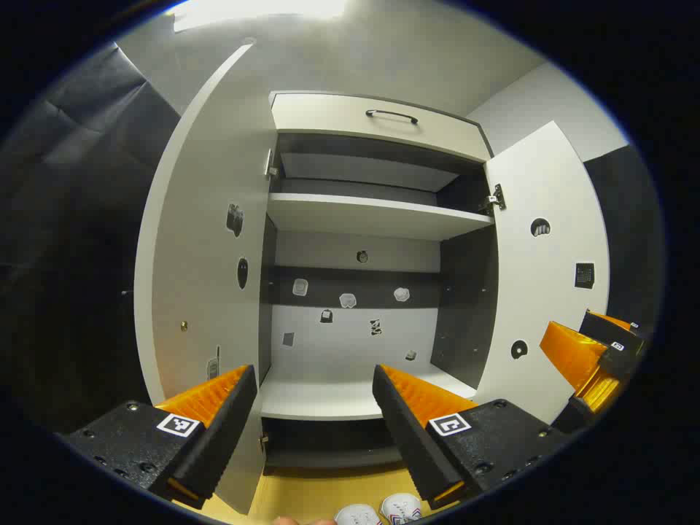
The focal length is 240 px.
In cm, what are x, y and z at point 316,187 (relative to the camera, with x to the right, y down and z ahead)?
(-8.3, -22.7, 58.2)

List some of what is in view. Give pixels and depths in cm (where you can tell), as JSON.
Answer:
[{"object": "shoe cabinet", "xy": [359, 219], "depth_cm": 44.3}, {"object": "wooden floor", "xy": [300, 492]}]

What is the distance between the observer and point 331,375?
50.1 centimetres

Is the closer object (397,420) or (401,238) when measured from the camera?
(397,420)

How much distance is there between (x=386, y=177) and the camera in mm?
558

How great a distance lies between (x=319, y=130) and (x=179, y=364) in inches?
17.66

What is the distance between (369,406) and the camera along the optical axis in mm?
375

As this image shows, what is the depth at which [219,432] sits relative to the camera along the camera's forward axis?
0.060m

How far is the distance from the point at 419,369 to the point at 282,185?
656mm

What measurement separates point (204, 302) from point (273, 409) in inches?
13.04

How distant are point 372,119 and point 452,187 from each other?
289 millimetres

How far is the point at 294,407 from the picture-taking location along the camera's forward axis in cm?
34.8

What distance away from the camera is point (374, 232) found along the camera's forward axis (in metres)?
0.538

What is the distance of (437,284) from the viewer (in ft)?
1.937

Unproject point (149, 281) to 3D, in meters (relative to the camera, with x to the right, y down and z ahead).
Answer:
(-0.097, 0.010, 0.083)

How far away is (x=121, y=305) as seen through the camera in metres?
0.389

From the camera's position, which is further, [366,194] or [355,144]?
[366,194]
